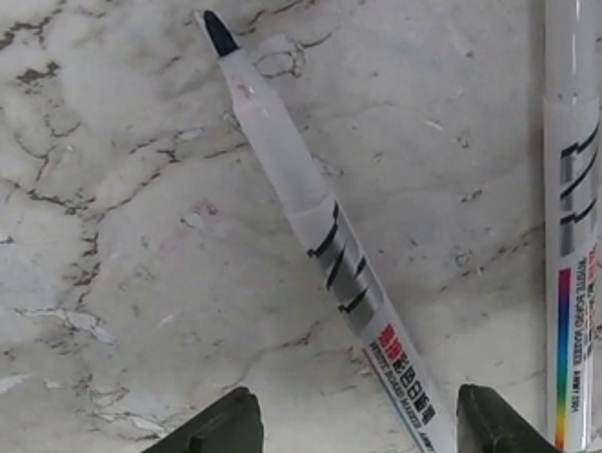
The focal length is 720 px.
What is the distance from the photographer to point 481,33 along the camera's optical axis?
12.5 centimetres

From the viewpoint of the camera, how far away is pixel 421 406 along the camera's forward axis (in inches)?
6.15

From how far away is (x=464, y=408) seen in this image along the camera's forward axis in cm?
13.4

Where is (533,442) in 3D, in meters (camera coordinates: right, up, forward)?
(0.035, -0.032, 0.101)

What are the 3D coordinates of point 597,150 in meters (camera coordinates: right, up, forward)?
(0.056, 0.015, 0.131)

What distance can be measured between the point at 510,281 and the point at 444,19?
59mm

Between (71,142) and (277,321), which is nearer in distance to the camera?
(71,142)

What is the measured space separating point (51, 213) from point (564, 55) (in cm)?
9.6

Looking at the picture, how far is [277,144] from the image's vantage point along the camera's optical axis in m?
0.127

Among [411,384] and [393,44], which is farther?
[411,384]

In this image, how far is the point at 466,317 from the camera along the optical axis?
0.156 meters

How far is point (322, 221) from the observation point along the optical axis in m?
0.132

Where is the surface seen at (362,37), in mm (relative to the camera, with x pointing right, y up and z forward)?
(11, 32, 125)

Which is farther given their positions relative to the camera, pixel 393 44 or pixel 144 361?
pixel 144 361

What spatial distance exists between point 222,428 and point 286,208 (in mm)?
42

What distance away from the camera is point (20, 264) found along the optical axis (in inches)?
5.62

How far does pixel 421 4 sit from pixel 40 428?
0.122 metres

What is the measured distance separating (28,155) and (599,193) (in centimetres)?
10.9

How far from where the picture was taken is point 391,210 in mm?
142

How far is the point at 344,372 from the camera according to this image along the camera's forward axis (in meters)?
0.162

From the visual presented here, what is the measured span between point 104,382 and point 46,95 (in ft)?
0.210
